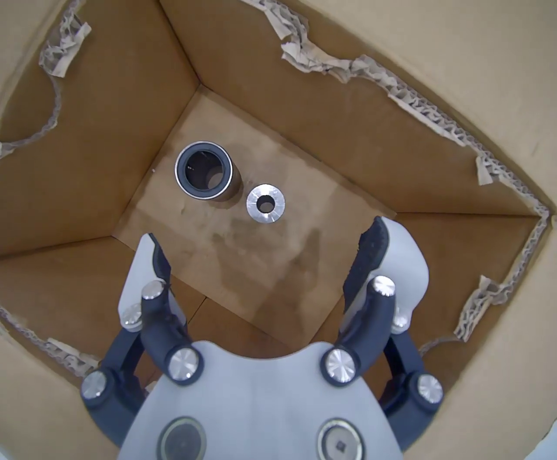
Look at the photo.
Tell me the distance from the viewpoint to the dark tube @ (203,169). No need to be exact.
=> 9 in
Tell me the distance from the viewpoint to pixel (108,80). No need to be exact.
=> 6 in
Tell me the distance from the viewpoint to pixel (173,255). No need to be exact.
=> 10 in
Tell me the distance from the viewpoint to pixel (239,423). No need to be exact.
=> 2 in
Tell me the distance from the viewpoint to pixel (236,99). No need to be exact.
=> 9 in
